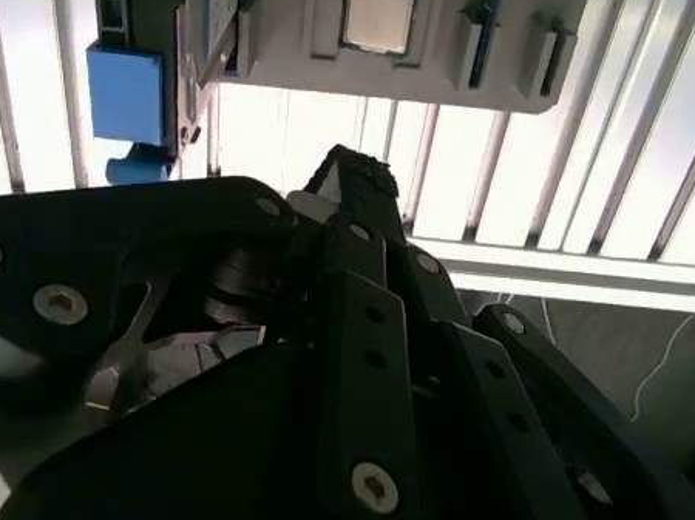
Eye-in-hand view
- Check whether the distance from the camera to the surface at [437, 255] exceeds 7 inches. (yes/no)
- yes
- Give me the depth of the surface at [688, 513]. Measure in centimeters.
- The surface at [688, 513] sits about 9.1 centimeters away.
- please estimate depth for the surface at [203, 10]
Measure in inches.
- Roughly 7.3 inches.
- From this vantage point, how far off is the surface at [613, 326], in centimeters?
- It's 157.6 centimeters away.
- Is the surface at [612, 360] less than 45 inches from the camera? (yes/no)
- no
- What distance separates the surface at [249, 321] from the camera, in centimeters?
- 11.0 centimeters or so.
